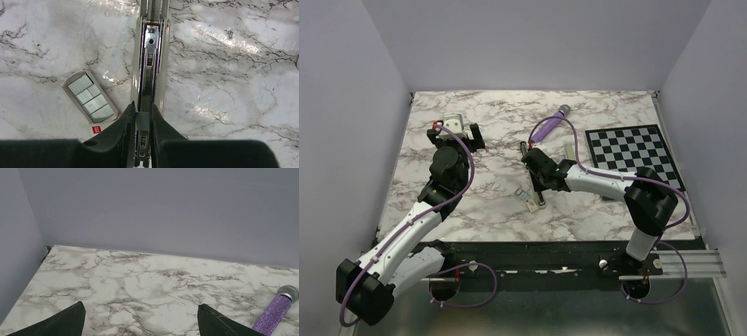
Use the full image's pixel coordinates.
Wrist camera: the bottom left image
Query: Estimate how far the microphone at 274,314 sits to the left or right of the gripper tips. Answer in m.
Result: right by 0.296 metres
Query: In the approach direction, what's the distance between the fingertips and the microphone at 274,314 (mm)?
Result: approximately 171 millimetres
